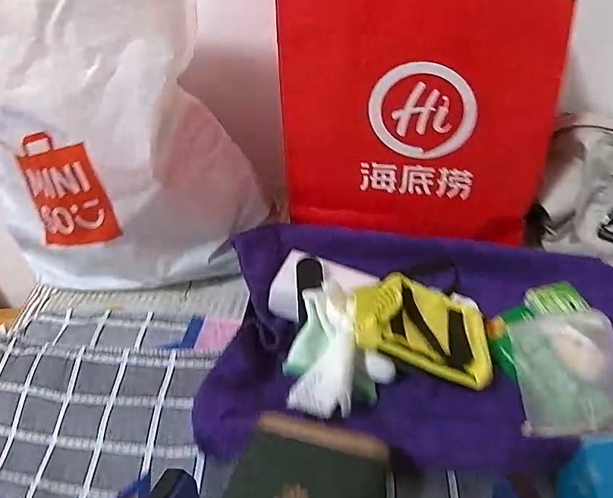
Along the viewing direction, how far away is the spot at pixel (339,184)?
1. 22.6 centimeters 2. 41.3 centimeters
2
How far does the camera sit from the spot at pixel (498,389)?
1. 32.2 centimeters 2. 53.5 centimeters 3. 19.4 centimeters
1
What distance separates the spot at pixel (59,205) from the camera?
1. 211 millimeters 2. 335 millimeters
2
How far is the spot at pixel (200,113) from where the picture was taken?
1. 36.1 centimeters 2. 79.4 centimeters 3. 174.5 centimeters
1
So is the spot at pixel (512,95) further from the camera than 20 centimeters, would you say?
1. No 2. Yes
2
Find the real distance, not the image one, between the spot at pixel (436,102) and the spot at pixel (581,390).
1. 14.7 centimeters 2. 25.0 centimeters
2
